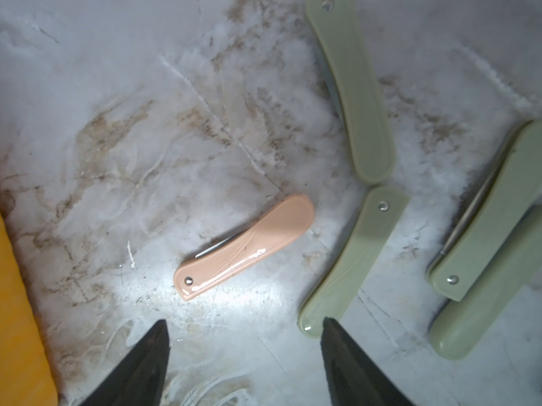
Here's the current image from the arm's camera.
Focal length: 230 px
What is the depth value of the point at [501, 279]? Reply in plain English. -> Roughly 146 mm.
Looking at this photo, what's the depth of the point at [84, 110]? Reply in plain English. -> 128 mm, roughly.
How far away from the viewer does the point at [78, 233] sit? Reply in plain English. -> It's roughly 142 mm from the lens.
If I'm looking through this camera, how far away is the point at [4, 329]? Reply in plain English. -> It's 125 mm away.
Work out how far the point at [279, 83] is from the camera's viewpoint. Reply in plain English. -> The point at [279, 83] sits about 129 mm away.
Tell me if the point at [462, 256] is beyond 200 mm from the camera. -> no
